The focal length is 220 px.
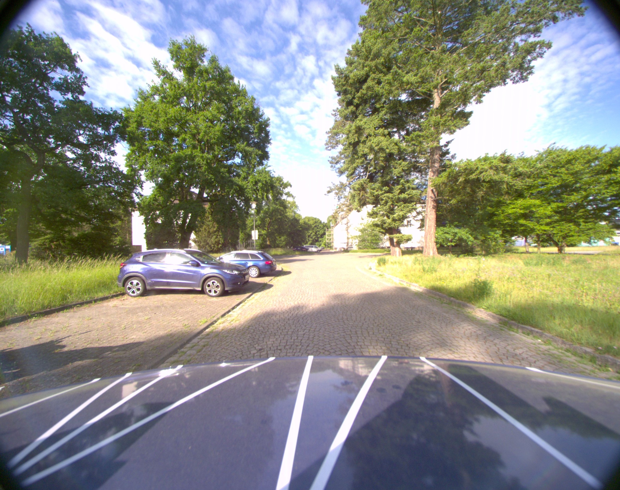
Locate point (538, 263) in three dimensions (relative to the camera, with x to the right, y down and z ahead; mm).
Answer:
(11940, 825, 11422)

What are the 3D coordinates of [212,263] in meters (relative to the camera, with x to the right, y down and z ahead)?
(-3.81, 0.61, 8.38)

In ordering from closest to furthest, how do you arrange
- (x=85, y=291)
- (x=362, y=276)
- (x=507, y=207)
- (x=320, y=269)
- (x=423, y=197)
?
(x=85, y=291), (x=362, y=276), (x=320, y=269), (x=423, y=197), (x=507, y=207)

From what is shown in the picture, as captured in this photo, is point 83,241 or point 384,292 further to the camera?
point 83,241

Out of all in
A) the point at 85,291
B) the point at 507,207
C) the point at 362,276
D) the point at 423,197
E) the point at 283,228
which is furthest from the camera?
the point at 283,228

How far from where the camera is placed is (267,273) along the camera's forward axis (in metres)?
11.7

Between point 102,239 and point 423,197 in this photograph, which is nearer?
point 423,197

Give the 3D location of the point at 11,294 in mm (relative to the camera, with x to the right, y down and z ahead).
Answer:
(-7746, 1205, 5622)

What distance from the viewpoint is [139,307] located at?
6520 millimetres

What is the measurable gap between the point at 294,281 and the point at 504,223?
28.4 meters

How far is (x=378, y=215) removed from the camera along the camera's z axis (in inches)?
747

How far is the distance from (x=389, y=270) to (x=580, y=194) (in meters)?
21.1

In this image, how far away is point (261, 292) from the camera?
8.77 m

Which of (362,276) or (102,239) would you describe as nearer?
(362,276)

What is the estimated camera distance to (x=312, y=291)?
26.7 ft

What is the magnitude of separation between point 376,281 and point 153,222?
3202 cm

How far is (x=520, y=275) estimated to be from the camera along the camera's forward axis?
7993mm

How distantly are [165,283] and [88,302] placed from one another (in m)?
2.16

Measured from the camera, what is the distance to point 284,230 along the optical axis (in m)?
62.2

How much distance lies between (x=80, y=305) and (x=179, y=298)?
2422 mm

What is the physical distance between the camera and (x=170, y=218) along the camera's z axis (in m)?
23.6

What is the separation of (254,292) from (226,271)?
174 cm

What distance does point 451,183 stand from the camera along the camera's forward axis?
48.4ft
